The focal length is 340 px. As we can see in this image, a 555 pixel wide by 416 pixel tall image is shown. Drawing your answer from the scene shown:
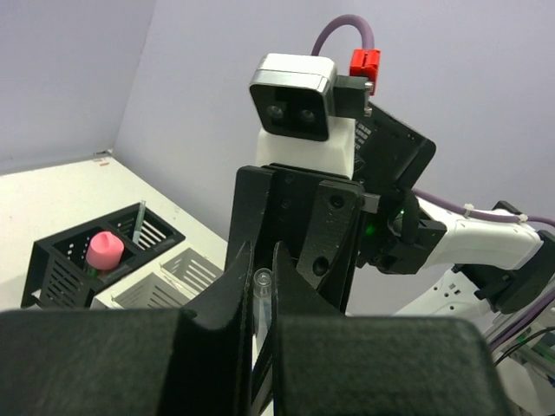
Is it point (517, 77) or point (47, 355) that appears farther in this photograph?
point (517, 77)

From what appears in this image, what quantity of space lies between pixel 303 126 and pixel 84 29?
721 mm

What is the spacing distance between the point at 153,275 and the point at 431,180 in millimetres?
541

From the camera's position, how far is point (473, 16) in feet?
1.888

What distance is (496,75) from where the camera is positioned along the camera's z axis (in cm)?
58.6

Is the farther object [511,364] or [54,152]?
[511,364]

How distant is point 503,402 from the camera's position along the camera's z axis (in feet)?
0.099

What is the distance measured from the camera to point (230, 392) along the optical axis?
0.217 feet

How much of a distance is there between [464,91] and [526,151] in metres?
0.154

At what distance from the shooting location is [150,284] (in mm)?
483

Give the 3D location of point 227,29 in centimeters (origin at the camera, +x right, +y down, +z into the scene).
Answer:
(-12.3, -40.4, 74.7)

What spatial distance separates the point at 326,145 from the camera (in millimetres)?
188

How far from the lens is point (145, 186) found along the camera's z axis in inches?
34.24

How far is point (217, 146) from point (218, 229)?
218 millimetres

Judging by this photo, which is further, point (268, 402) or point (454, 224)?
point (454, 224)

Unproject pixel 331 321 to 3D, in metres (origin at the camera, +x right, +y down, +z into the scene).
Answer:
(0.005, 0.011, 0.034)

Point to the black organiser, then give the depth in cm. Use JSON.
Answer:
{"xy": [52, 260], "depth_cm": 43.2}

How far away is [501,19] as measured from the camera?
0.562m
